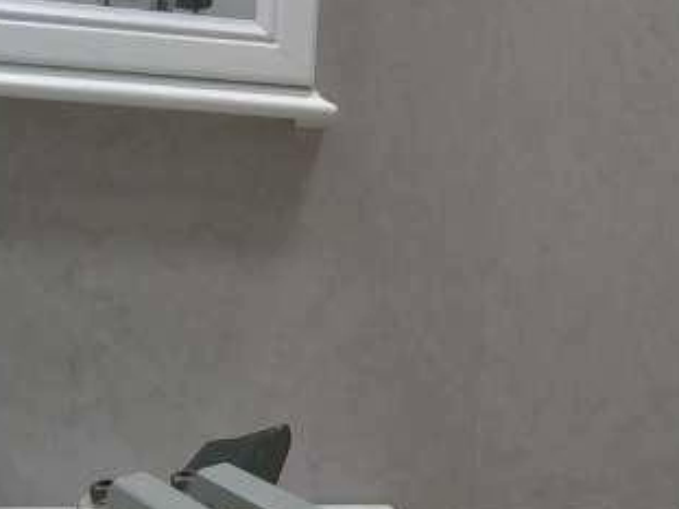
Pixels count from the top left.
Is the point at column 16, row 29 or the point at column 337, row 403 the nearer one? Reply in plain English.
Pretty sure it's the point at column 16, row 29.
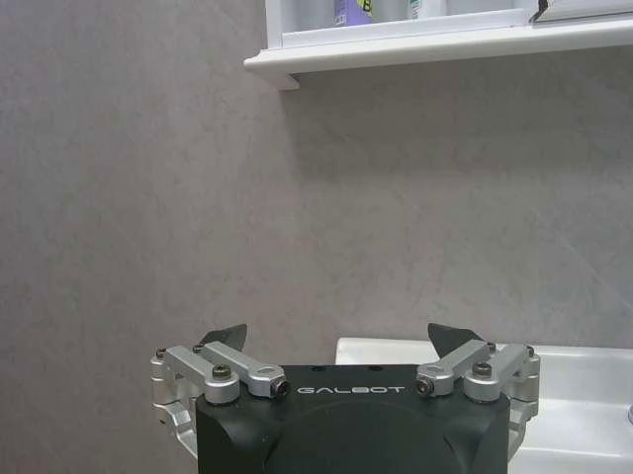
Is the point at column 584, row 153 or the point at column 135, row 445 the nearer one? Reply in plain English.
Pretty sure it's the point at column 584, row 153.
